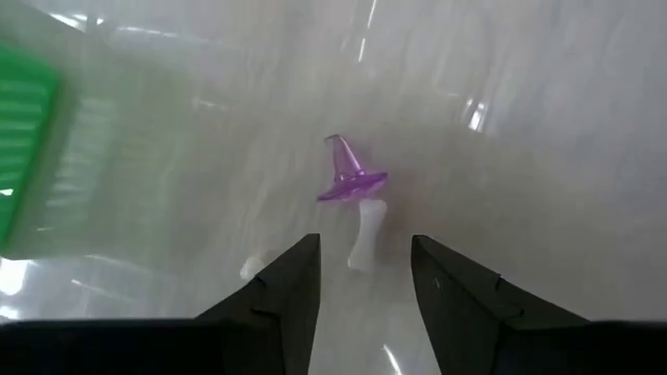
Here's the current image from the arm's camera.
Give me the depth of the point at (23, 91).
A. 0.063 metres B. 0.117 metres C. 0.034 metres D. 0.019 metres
B.

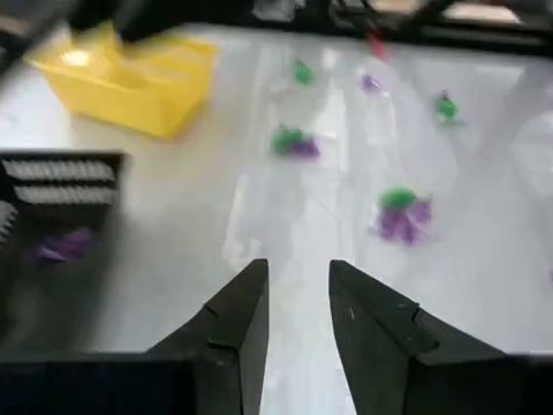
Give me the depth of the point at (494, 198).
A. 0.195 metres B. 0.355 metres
B.

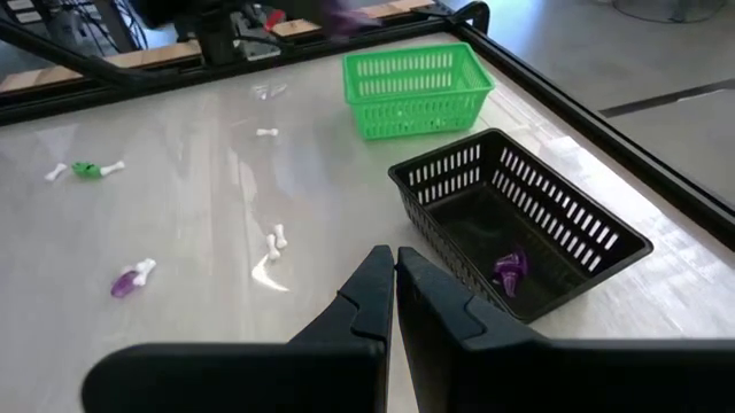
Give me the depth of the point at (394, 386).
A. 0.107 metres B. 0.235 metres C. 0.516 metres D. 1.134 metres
B.

